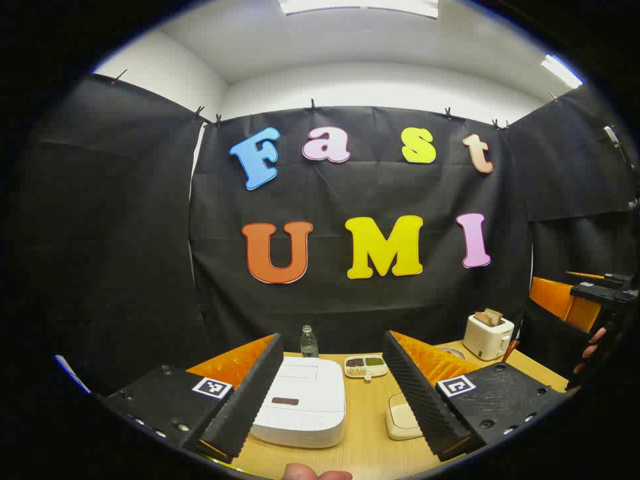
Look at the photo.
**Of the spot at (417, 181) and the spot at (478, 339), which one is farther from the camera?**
The spot at (417, 181)

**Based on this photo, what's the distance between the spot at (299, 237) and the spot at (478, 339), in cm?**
About 84.9 centimetres

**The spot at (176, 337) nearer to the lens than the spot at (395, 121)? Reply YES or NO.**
YES

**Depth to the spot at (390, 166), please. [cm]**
About 85.4 centimetres

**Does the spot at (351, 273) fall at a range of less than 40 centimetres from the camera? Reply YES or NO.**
NO

